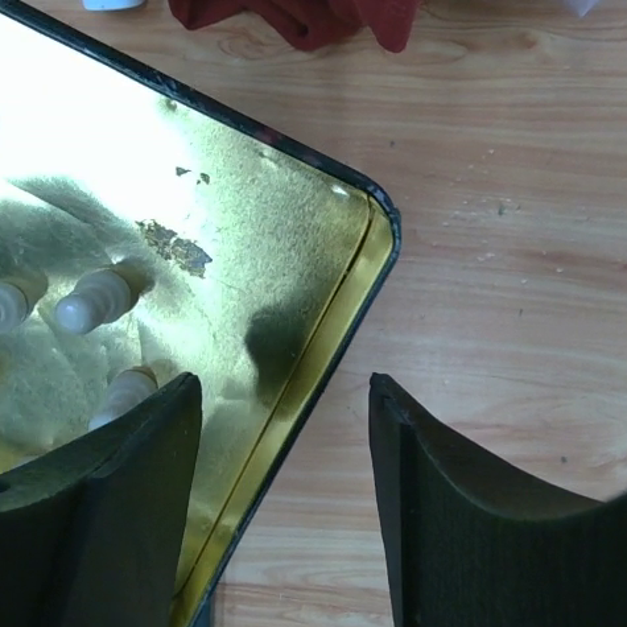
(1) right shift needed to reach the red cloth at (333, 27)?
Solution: Yes
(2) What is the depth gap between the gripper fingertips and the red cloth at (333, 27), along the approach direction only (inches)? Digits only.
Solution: 8.2
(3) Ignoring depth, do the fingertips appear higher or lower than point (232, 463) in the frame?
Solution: Higher
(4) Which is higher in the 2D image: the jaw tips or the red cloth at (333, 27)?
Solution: The red cloth at (333, 27)
